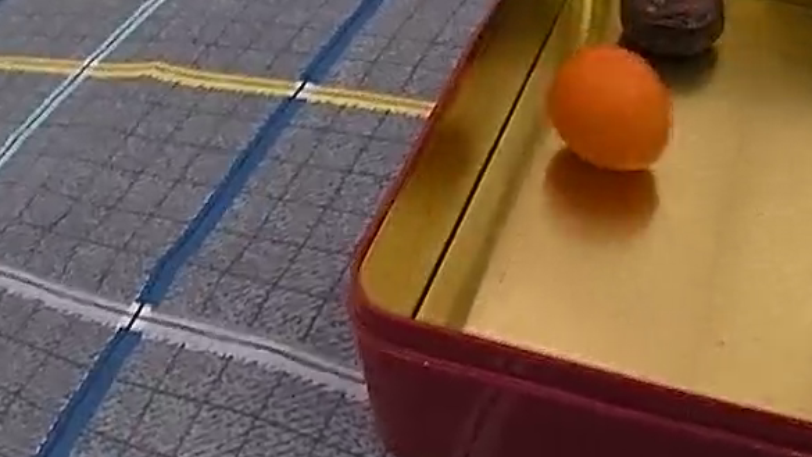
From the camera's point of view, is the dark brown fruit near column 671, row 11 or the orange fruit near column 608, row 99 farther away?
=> dark brown fruit
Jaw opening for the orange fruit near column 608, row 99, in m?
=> 0.037
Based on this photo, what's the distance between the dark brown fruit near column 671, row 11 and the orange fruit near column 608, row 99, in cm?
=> 6.6
